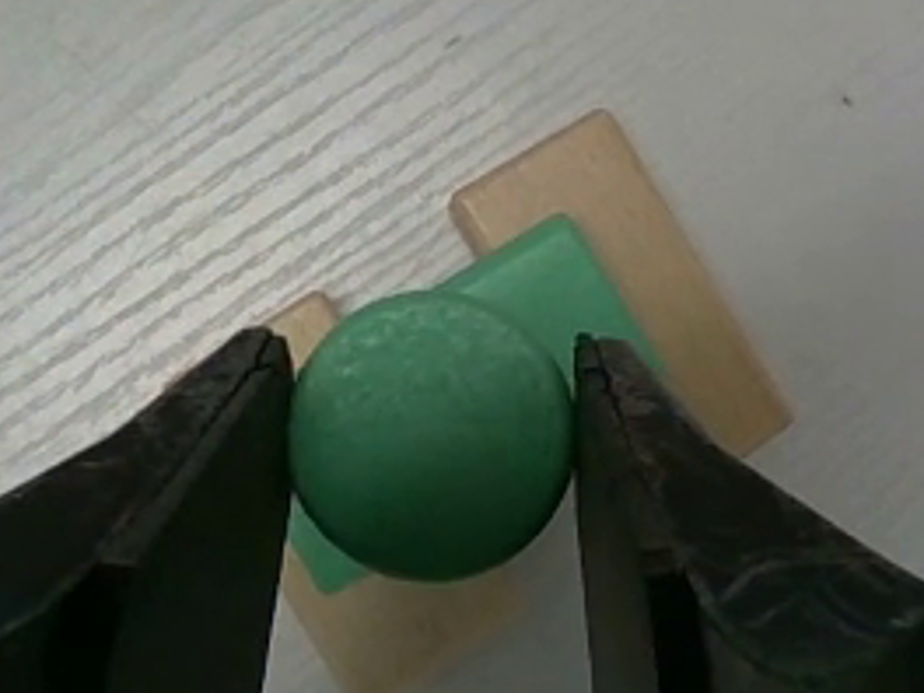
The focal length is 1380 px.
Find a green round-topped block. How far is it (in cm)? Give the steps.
Pixel: (432, 407)
Endpoints: (428, 292), (428, 579)
Size in the image = 579 - 292 = 287 px
Physical size ≈ 2.8 cm
Depth = focal length × physical size / size in the image = 1380 × 2.8 / 287 = 13.5 cm
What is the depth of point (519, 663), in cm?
22.6
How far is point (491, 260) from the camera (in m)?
0.20
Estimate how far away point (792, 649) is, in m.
0.07
